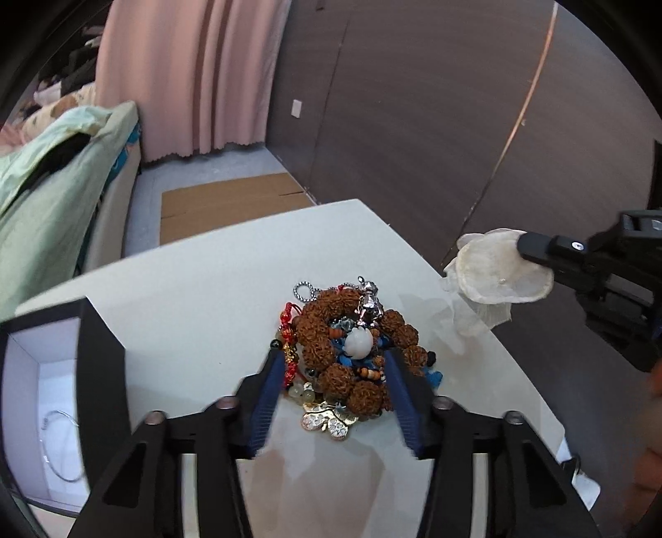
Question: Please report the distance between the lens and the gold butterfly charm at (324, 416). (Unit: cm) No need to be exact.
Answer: 14cm.

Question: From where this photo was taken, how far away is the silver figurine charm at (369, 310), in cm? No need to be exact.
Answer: 16cm.

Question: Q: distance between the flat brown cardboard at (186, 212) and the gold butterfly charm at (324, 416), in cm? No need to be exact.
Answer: 105cm.

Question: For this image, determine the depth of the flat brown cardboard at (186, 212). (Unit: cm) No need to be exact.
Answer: 91cm.

